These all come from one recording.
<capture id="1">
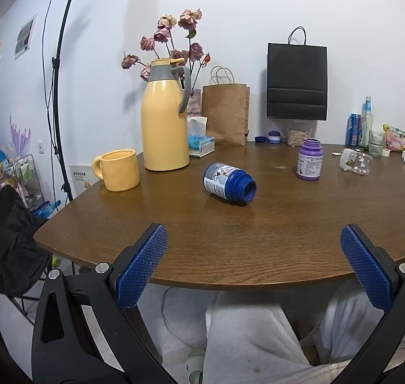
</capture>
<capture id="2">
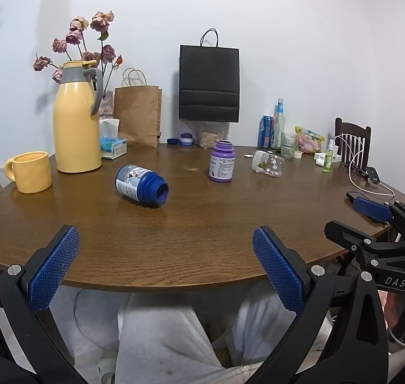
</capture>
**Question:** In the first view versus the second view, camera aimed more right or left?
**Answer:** left

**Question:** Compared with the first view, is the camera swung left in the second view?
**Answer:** no

